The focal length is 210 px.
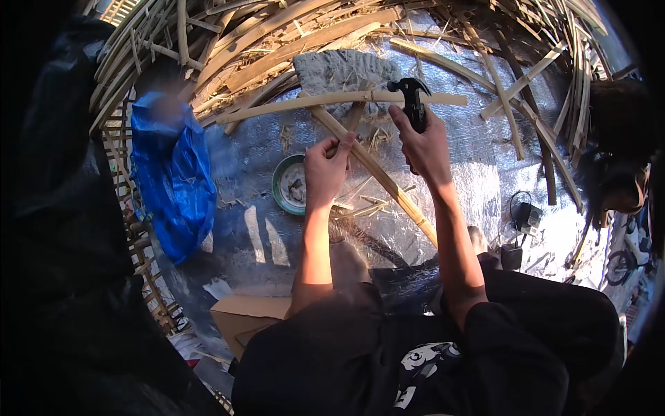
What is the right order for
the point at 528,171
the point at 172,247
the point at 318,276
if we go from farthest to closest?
the point at 172,247 > the point at 528,171 > the point at 318,276

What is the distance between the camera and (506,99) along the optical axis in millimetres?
345

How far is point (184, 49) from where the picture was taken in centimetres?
33.6

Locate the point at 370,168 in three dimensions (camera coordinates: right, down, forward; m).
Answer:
(0.054, -0.064, 0.370)

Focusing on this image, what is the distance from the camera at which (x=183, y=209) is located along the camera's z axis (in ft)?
1.463

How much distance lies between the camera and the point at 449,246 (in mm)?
309

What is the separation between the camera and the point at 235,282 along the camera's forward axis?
1.840 feet

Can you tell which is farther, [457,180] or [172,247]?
[172,247]

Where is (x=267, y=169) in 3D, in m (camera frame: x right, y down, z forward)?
(-0.176, -0.086, 0.491)

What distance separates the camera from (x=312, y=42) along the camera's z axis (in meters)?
0.417

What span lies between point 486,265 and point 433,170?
30.7 centimetres

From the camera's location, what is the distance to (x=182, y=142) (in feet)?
1.413

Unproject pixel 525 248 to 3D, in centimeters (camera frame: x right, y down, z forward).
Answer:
(54.6, 13.2, 44.0)

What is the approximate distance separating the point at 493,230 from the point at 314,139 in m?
0.498

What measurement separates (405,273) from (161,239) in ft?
2.662

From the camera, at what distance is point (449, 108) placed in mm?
402

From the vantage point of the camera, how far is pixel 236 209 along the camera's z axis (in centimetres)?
52.5

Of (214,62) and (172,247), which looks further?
(172,247)

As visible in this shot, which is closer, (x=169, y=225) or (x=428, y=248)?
(x=428, y=248)

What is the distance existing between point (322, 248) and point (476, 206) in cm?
36.5

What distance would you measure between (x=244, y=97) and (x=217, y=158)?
18.2 centimetres

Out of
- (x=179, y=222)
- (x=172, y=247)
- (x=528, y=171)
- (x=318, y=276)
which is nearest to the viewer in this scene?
(x=318, y=276)

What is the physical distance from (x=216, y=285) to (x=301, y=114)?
1.899ft
